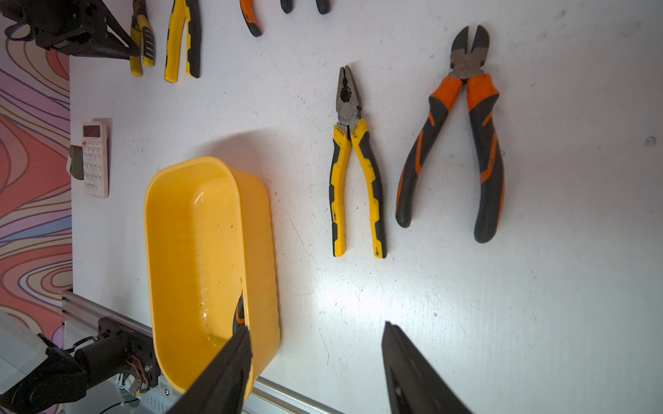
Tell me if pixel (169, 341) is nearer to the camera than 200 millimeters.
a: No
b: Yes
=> a
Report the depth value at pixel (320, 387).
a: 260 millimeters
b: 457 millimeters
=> a
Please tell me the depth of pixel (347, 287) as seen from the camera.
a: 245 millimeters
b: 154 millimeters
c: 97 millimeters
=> a
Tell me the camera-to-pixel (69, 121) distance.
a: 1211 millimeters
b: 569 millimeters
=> b
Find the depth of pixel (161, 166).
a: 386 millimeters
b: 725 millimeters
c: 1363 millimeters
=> a
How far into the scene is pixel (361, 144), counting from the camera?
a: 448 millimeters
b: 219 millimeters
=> b
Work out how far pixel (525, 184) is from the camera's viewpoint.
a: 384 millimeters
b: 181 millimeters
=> b
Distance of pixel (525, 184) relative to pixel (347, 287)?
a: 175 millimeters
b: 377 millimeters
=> a
